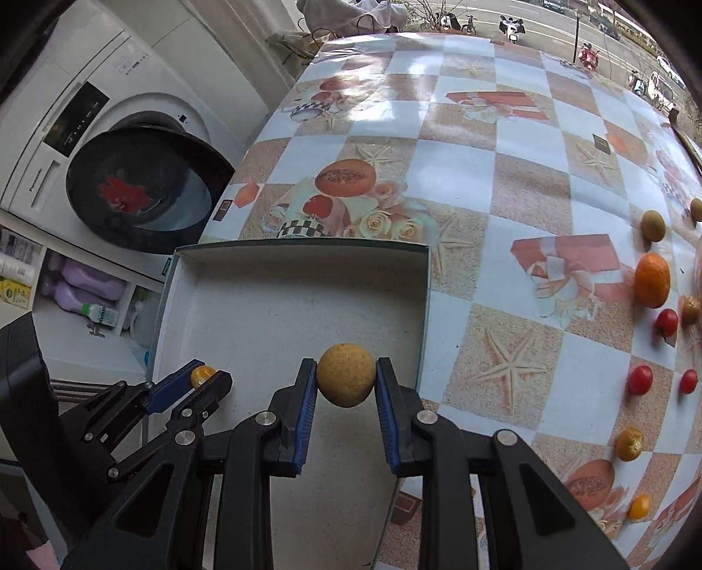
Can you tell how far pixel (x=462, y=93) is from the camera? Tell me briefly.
19.1 cm from the camera.
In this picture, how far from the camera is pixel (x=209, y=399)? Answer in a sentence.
It's about 14.8 cm away.
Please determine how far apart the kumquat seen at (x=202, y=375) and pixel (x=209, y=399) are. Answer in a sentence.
The distance is about 2.8 cm.
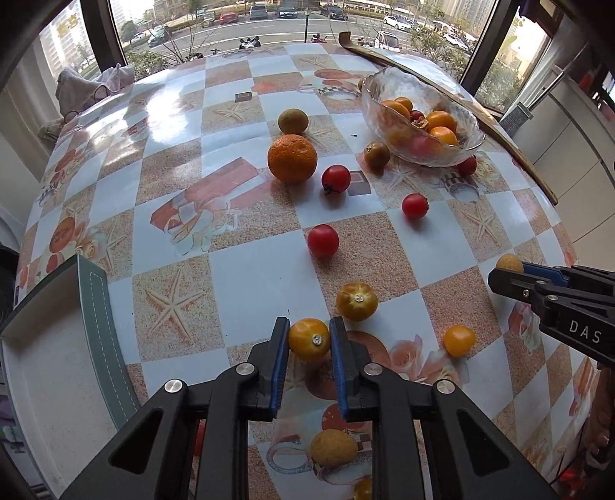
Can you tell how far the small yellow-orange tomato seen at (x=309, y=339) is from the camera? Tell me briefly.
10.7 cm from the camera.
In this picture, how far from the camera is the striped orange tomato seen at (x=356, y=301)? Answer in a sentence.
It's about 12.5 cm away.
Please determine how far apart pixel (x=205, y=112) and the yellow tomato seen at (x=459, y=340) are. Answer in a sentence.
The distance is about 31.5 cm.
